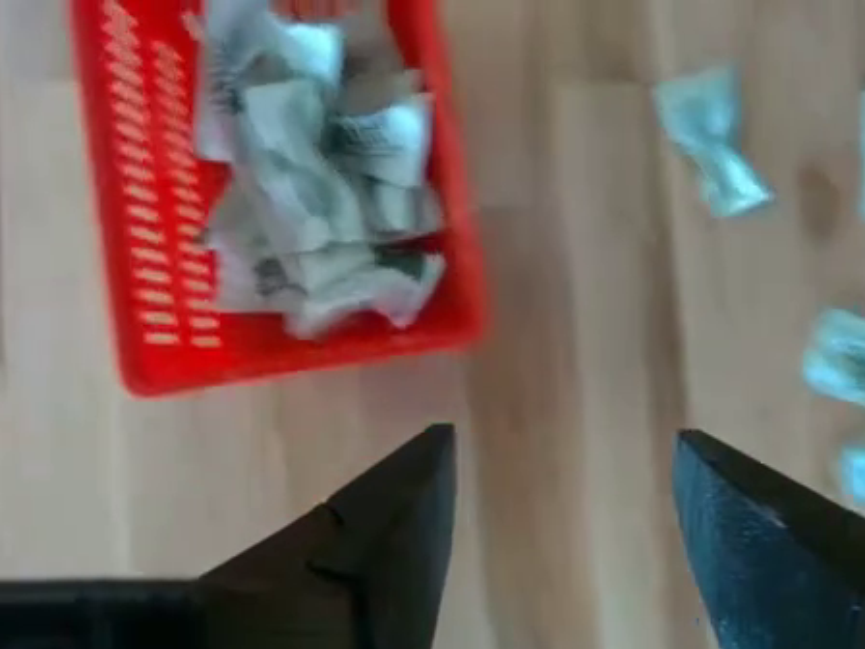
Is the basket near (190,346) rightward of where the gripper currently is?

No

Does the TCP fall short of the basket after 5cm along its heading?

Yes

